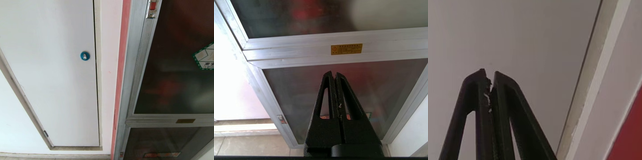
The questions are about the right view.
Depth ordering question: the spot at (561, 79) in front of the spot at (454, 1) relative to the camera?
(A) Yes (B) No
B
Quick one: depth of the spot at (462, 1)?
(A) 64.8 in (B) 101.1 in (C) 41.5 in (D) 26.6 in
D
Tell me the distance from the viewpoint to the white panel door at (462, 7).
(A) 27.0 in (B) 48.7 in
A
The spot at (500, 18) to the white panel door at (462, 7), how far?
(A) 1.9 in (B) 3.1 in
B
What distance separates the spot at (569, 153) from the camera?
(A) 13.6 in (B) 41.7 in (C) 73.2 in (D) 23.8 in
B
